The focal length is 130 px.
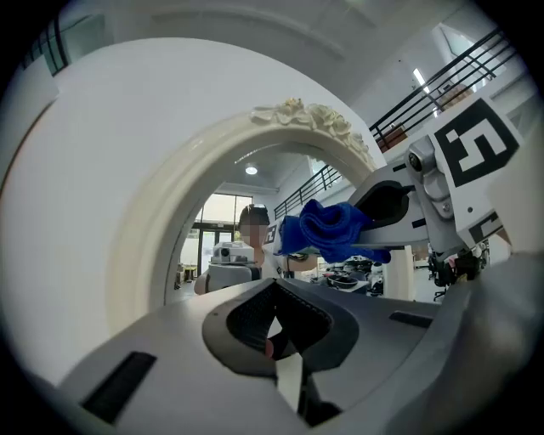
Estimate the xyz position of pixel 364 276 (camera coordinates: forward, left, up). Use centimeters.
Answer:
(208.1, -178.2, -119.4)

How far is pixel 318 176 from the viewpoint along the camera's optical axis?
4.185 metres

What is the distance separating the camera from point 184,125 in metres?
0.110

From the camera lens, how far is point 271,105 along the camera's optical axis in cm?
15.5

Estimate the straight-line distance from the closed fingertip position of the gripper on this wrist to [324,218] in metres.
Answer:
0.067

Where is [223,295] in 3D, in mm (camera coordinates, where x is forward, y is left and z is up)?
(71, 32, -51)

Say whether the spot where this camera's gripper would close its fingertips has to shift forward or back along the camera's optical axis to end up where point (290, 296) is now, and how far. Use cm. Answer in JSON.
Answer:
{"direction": "back", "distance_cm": 2.9}

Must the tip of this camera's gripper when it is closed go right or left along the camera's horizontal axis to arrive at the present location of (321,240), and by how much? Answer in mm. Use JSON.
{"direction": "right", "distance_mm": 38}

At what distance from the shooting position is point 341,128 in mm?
204

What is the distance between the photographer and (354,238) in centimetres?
11.5

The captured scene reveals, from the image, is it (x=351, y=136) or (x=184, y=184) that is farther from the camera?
(x=351, y=136)

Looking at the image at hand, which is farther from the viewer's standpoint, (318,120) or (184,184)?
(318,120)

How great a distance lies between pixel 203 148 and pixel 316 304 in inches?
6.19

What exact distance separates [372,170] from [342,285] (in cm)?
183.1

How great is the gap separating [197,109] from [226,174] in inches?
3.82

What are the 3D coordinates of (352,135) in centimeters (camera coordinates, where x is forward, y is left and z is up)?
(21.8, -16.5, 16.9)

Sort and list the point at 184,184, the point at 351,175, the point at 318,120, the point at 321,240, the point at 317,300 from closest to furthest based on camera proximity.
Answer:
the point at 317,300
the point at 184,184
the point at 321,240
the point at 318,120
the point at 351,175

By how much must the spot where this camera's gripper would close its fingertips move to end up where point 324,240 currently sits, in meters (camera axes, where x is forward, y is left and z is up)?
(0.006, -0.040, 0.030)

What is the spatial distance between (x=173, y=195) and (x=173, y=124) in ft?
0.308

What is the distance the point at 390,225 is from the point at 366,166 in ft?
0.659

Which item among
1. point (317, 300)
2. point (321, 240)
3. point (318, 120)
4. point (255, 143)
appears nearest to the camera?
point (317, 300)

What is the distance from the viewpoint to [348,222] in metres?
0.112

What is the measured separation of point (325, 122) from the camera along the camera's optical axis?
19.2cm

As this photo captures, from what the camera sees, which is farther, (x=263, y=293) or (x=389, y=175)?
(x=389, y=175)

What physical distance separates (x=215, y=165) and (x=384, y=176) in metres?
0.182

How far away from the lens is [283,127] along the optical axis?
0.162 metres

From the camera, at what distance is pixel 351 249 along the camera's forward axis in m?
0.113
